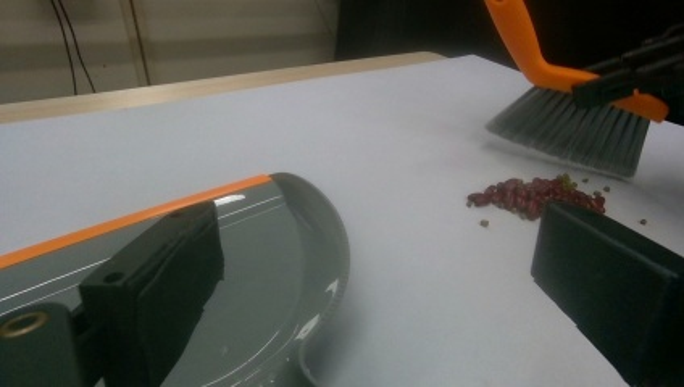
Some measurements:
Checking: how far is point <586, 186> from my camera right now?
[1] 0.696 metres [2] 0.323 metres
2
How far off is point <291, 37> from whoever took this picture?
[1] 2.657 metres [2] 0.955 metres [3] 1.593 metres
3
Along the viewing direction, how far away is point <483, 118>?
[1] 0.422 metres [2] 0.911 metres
1
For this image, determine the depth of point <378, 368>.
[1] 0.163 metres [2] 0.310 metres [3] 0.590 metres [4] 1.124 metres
1
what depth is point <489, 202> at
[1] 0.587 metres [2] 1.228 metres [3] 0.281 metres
3
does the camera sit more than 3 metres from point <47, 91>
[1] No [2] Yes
1
